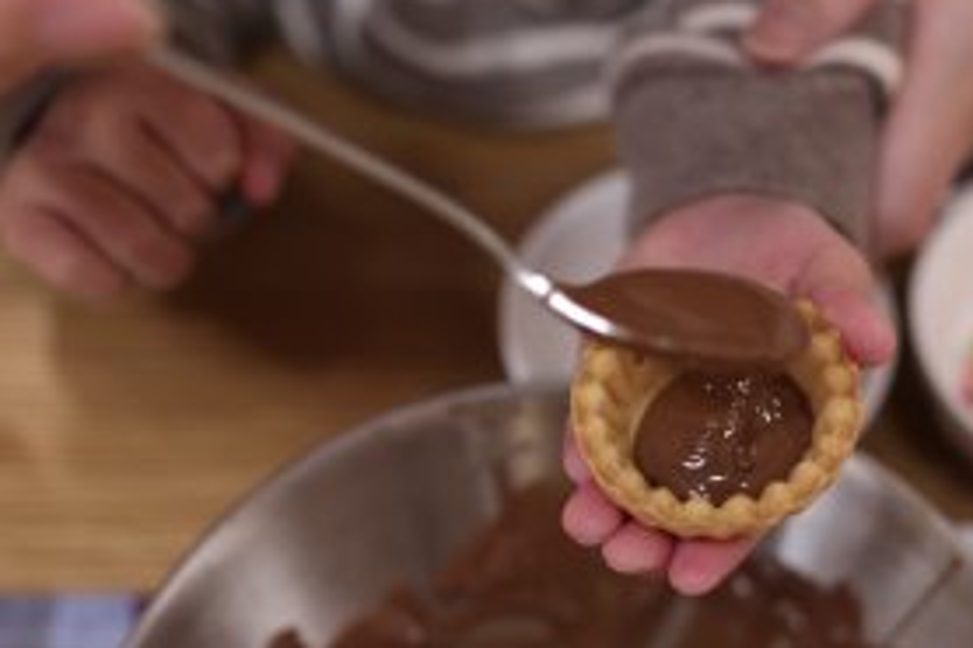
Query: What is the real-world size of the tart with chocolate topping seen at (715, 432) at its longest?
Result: Looks like 0.054 m.
